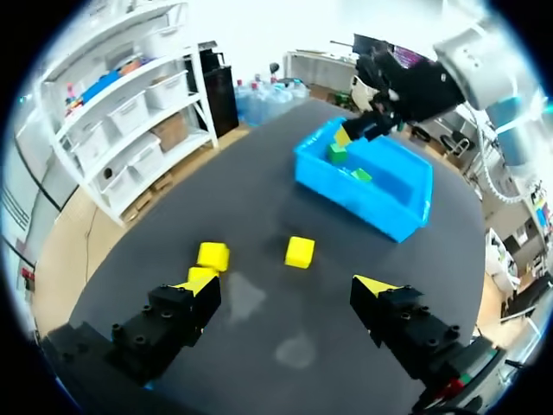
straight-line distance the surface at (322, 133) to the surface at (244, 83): 186.8 centimeters
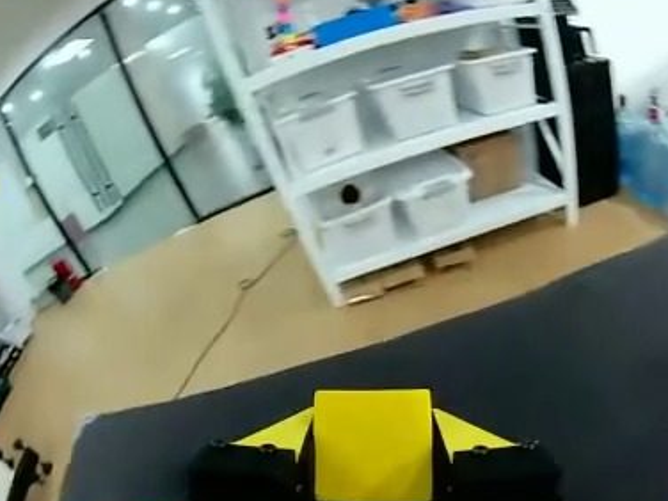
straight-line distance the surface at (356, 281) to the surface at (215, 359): 73.5 centimeters
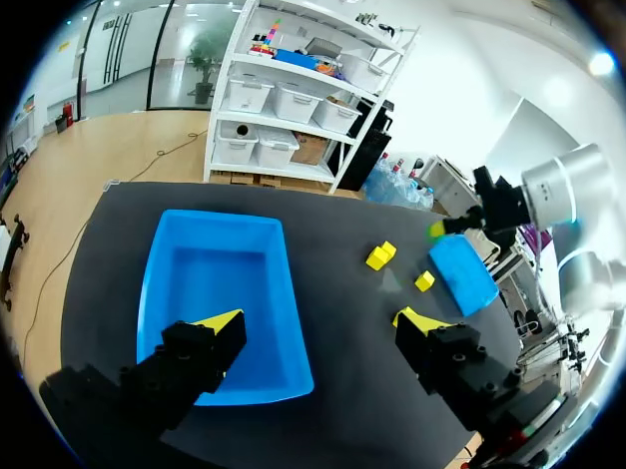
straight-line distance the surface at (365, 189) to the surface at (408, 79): 131.8 centimeters
